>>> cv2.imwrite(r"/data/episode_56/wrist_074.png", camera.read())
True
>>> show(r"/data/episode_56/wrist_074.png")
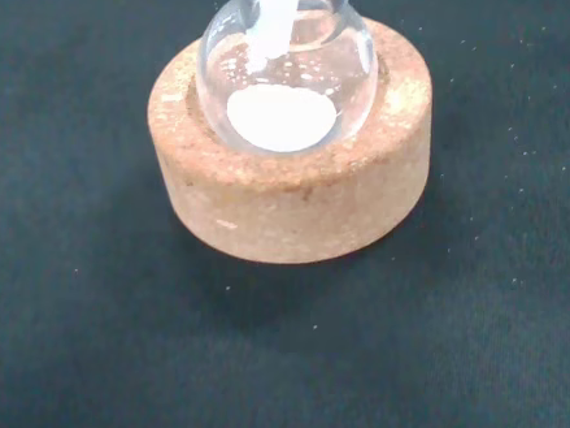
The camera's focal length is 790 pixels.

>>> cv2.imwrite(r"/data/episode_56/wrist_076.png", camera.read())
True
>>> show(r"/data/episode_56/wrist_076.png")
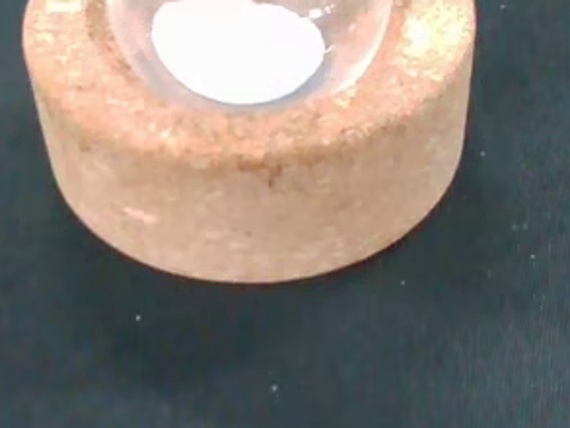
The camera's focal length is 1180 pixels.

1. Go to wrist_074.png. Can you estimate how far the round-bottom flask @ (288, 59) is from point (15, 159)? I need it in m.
0.105
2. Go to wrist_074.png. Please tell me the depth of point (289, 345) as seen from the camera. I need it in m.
0.198
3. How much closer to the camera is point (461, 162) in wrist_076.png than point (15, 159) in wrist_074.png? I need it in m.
0.035
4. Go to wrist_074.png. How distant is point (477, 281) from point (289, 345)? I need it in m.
0.051
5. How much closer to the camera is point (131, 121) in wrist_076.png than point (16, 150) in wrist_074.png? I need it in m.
0.074
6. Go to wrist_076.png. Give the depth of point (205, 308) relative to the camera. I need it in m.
0.200
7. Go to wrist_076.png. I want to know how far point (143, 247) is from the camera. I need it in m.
0.201
